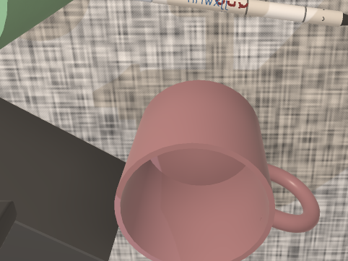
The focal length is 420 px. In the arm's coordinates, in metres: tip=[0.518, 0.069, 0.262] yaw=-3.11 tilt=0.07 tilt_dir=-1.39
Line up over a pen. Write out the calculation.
Pen: at (241, 6)
Going straight down, the gripper lands at: (213, 13)
Error right in the image ≈ 0.016 m
Error up in the image ≈ 0.006 m
Image right, in the arm's axes = (cos(yaw), sin(yaw)) = (cos(-3.11), sin(-3.11)) = (-1.000, -0.032)
Image up, in the arm's axes = (-sin(yaw), cos(yaw)) = (0.032, -1.000)
Move = error right × image right + error up × image up = 0.016 × (-1.000, -0.032) + 0.006 × (0.032, -1.000) = (-0.016, -0.007) m
New position = tip + move = (0.518, 0.069) + (-0.016, -0.007) = (0.502, 0.062) m
Distance to move = √((-0.016)² + (-0.007)²) = 0.017 m
Lined up before the move (within 0.02 m)? 0.017 < 0.02, so yes
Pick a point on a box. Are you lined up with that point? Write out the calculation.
Box: at (42, 190)
Going straight down, the gripper lands at: (213, 13)
Error right in the image ≈ -0.095 m
Error up in the image ≈ -0.083 m
Image right, in the arm's axes = (cos(yaw), sin(yaw)) = (cos(-3.11), sin(-3.11)) = (-1.000, -0.032)
Image up, in the arm's axes = (-sin(yaw), cos(yaw)) = (0.032, -1.000)
Move = error right × image right + error up × image up = -0.095 × (-1.000, -0.032) + (-0.083) × (0.032, -1.000) = (0.092, 0.086) m
New position = tip + move = (0.518, 0.069) + (0.092, 0.086) = (0.610, 0.155) m
Distance to move = √(0.092² + 0.086²) = 0.126 m
Lined up (within 0.02 m)? 0.126 ≥ 0.02, so no
